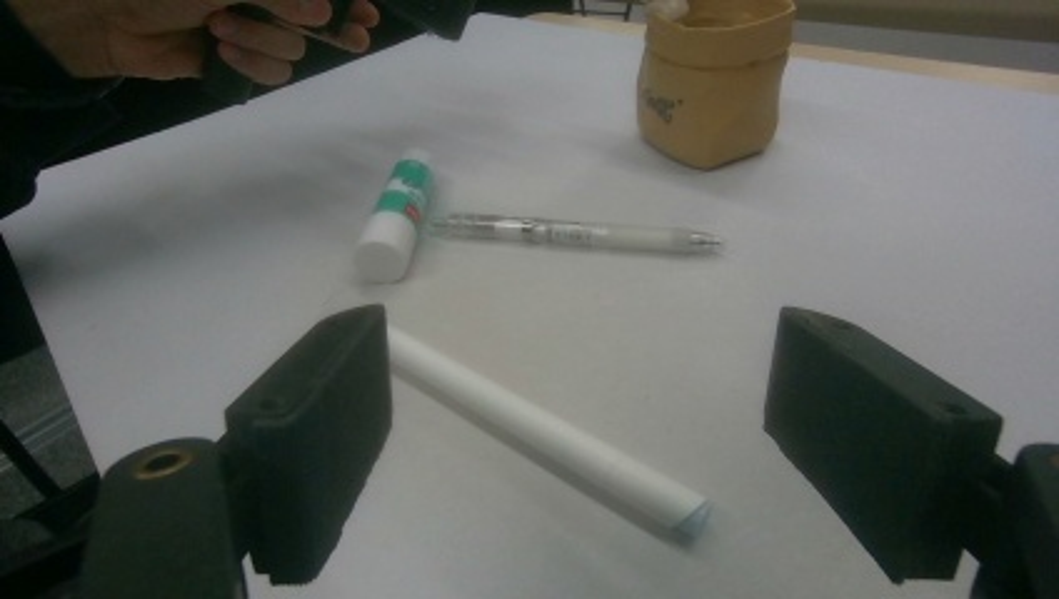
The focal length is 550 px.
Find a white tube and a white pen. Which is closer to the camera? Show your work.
White tube: pixel (653, 492), depth ≈ 15.8 cm
White pen: pixel (670, 240), depth ≈ 25.5 cm
Compare the depths: 15.8 < 25.5
Closer to the camera: white tube
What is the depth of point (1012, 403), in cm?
17.8
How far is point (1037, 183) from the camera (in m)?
0.267
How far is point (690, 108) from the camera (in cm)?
29.1
